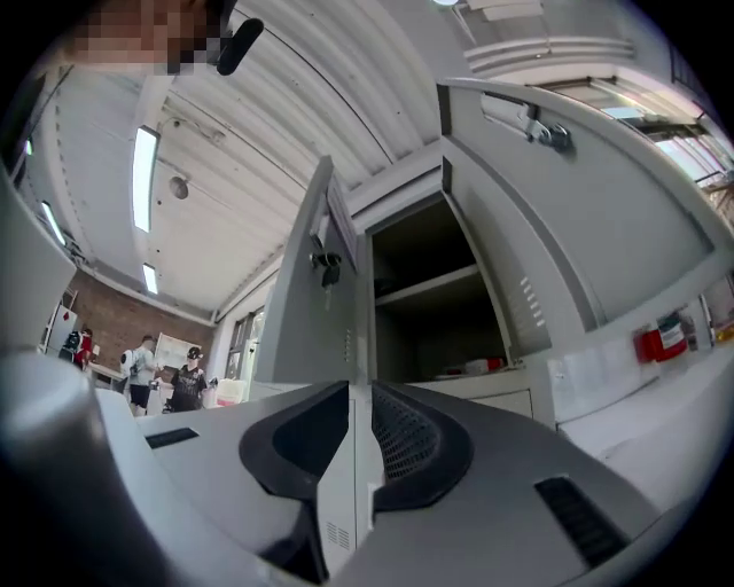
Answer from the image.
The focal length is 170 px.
- Depth estimate for point (216, 235), please. I need it in m.
- About 1.69 meters
- Estimate the camera's range to point (213, 328). I need it in m.
- About 3.48 meters
- i need the depth for point (224, 224)
I need it in m.
- About 1.57 meters
- How far back from the lens is point (352, 345) in m?
- About 0.33 meters
- How far into the scene is point (229, 373), counting from the camera in m?
- About 2.82 meters
- Depth to point (275, 174), please. I need it in m.
- About 1.22 meters
- Point (305, 165) — depth in m?
- About 1.20 meters
- Point (216, 235) and point (305, 165): distance in m?
- About 1.46 meters
